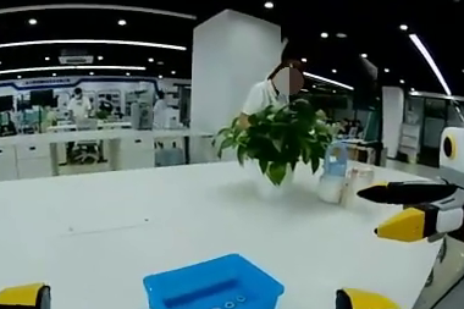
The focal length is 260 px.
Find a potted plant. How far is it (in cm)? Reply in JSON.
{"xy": [292, 134], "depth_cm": 75.0}
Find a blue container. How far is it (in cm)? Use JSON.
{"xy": [208, 301], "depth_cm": 35.6}
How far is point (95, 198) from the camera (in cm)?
79.2
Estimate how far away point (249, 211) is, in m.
0.72
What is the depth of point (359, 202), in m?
0.72
